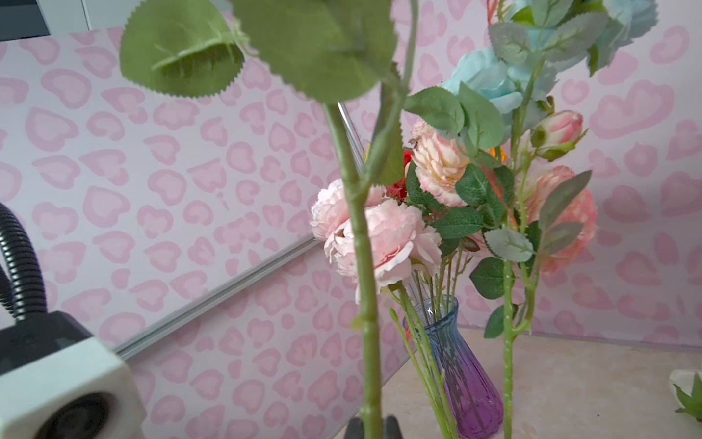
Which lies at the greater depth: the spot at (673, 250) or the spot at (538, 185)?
The spot at (673, 250).
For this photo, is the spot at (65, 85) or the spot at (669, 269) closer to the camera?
The spot at (669, 269).
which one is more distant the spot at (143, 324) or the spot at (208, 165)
The spot at (208, 165).
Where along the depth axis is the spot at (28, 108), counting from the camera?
~64.4 centimetres.
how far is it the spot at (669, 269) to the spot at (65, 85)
~110.5 centimetres.
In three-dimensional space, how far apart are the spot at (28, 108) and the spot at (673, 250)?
~111.3 centimetres.
